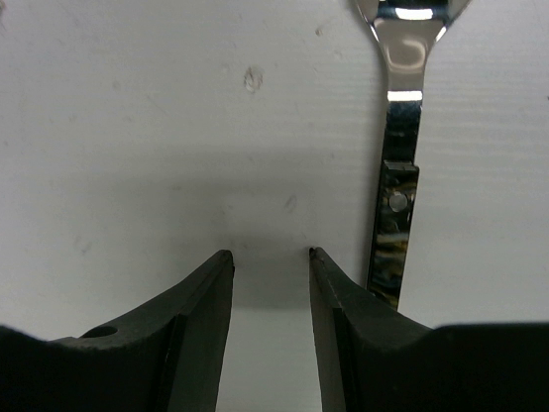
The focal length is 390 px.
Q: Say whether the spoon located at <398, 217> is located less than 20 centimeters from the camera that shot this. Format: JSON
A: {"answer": true}
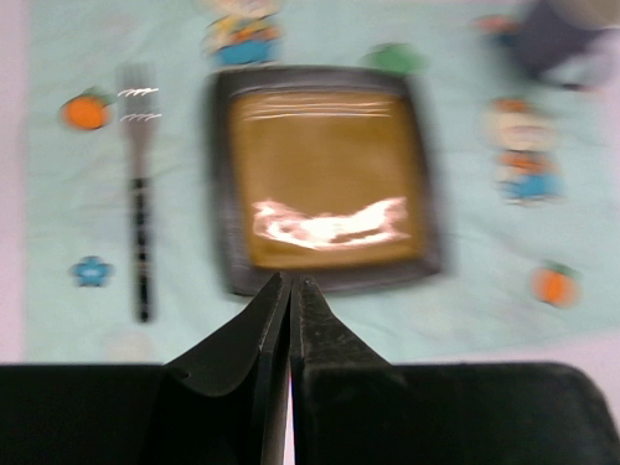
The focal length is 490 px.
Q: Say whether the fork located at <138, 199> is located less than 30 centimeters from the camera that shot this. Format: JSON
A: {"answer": false}
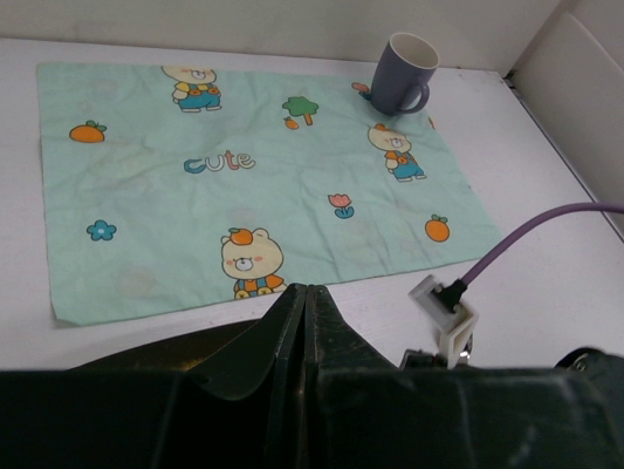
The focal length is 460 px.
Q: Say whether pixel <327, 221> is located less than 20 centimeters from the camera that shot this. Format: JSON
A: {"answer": false}
